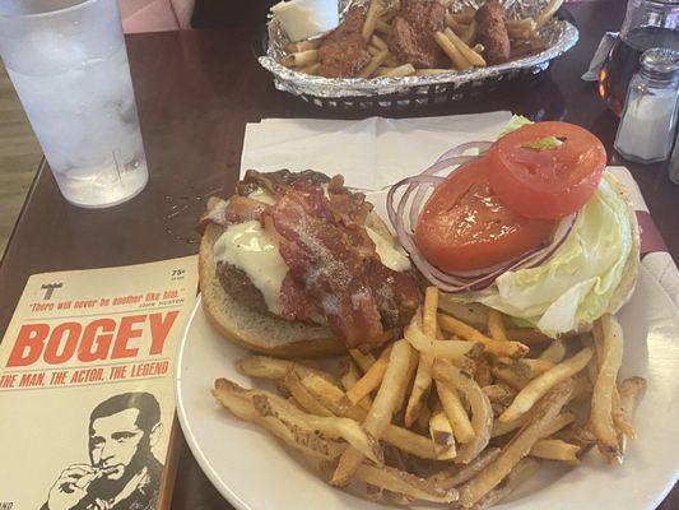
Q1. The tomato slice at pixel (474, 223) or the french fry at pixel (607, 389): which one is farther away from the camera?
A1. the tomato slice

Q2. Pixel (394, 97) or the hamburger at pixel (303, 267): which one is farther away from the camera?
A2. pixel (394, 97)

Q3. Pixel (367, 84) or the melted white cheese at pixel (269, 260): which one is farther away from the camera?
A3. pixel (367, 84)

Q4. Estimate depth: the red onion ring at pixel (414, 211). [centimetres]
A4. 59.3 centimetres or so.

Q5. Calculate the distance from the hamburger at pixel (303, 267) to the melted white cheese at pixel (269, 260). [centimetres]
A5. Somewhere around 1.9 centimetres.

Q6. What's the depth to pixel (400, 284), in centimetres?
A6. I'd estimate 53.0 centimetres.

